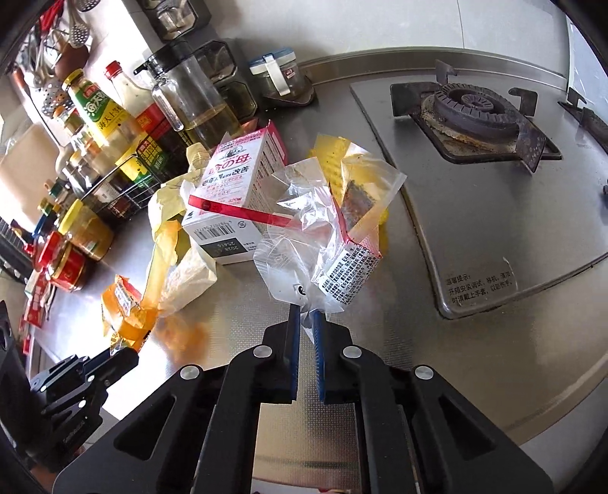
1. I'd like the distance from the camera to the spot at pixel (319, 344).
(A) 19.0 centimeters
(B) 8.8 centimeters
(B) 8.8 centimeters
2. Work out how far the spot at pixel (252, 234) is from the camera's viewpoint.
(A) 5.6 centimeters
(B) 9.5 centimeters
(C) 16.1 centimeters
(C) 16.1 centimeters
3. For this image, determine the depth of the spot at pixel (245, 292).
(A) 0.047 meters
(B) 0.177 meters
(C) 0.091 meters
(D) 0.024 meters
(B) 0.177 meters
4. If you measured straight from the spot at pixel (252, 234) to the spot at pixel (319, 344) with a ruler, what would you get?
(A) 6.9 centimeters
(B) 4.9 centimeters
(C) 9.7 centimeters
(C) 9.7 centimeters
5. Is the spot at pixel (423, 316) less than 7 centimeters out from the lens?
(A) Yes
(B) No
(B) No
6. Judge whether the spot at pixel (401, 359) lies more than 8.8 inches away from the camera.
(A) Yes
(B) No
(B) No
